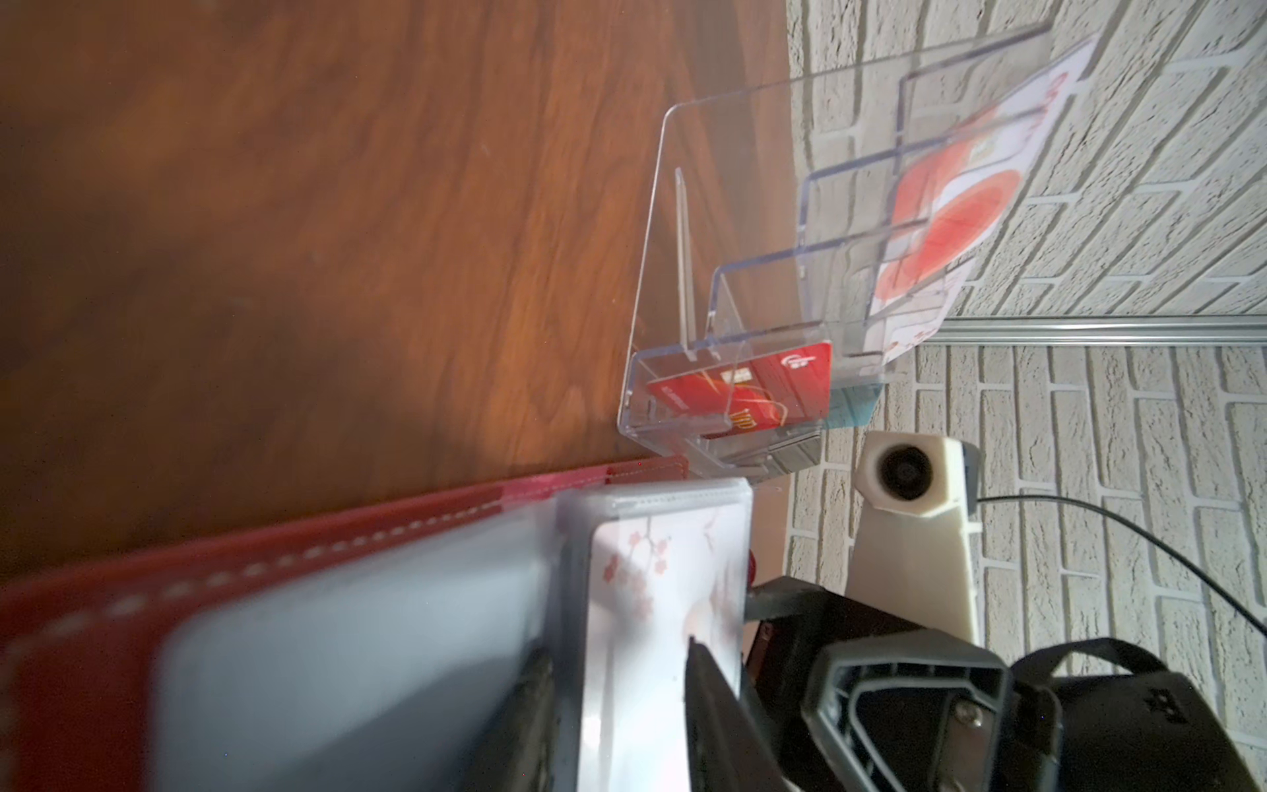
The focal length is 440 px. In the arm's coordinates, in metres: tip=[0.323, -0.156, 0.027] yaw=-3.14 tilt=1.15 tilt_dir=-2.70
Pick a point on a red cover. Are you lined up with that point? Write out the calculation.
Red cover: pixel (112, 608)
Spot straight below the gripper: (617, 668)
Error right in the picture ≈ -0.067 m
Error up in the picture ≈ 0.038 m
Picture right, in the arm's axes = (cos(yaw), sin(yaw)) = (cos(-3.14), sin(-3.14)) = (-1.000, -0.002)
Picture up, in the arm's axes = (-sin(yaw), cos(yaw)) = (0.002, -1.000)
Move = error right * picture right + error up * picture up = -0.067 * (-1.000, -0.002) + 0.038 * (0.002, -1.000) = (0.067, -0.038) m
New position = tip + move = (0.323, -0.156) + (0.067, -0.038) = (0.390, -0.194) m
Distance to move = sqrt(0.067^2 + (-0.038)^2) = 0.077 m
Lined up (within 0.02 m)? 0.077 >= 0.02, so no
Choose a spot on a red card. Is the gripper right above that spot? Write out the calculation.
Red card: pixel (772, 391)
Spot straight below the gripper: (617, 668)
Error right in the picture ≈ 0.077 m
Error up in the picture ≈ 0.053 m
Picture right, in the arm's axes = (cos(yaw), sin(yaw)) = (cos(-3.14), sin(-3.14)) = (-1.000, -0.002)
Picture up, in the arm's axes = (-sin(yaw), cos(yaw)) = (0.002, -1.000)
Move = error right * picture right + error up * picture up = 0.077 * (-1.000, -0.002) + 0.053 * (0.002, -1.000) = (-0.077, -0.053) m
New position = tip + move = (0.323, -0.156) + (-0.077, -0.053) = (0.246, -0.209) m
Distance to move = sqrt((-0.077)^2 + (-0.053)^2) = 0.093 m
Lined up (within 0.02 m)? 0.093 >= 0.02, so no
